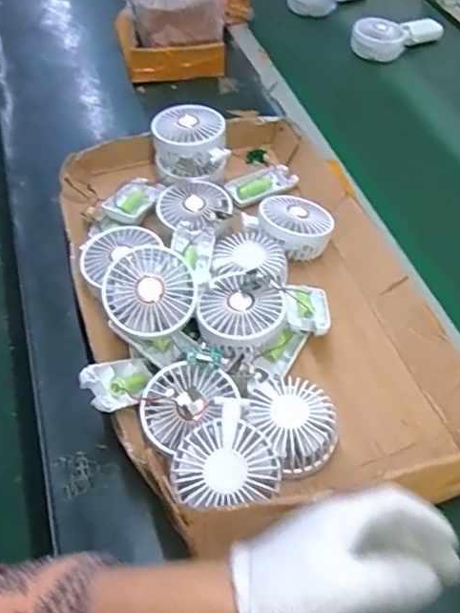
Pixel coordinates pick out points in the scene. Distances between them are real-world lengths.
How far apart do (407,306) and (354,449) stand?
173 millimetres

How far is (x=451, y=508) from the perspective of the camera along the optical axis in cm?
48.3

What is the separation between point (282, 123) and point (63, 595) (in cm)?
63.1

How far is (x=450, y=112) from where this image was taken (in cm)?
90.8

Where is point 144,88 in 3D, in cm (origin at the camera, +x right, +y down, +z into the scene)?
(-13.6, -34.9, 92.0)

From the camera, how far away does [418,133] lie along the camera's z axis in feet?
2.93

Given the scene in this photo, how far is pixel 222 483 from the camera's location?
0.43m

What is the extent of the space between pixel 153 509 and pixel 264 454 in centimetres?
12.0

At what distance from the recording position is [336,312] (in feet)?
2.07

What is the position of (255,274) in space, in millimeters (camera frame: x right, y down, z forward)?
(26, -32, 568)

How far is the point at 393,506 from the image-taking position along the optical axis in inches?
12.93

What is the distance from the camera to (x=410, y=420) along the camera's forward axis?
0.54m

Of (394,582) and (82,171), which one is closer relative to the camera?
(394,582)

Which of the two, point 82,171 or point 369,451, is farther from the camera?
point 82,171

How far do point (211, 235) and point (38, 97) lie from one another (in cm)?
46.0

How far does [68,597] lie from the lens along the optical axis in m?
0.34

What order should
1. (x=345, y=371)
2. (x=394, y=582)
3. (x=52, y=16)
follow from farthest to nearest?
(x=52, y=16)
(x=345, y=371)
(x=394, y=582)

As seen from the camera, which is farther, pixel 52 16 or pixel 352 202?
pixel 52 16

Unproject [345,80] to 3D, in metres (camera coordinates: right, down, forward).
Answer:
(0.200, -0.386, 0.973)

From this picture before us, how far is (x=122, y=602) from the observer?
0.34 meters

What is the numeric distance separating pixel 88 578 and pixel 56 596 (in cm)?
2.0

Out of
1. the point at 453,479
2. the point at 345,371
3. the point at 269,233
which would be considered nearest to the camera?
the point at 453,479

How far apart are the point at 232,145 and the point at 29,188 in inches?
10.83
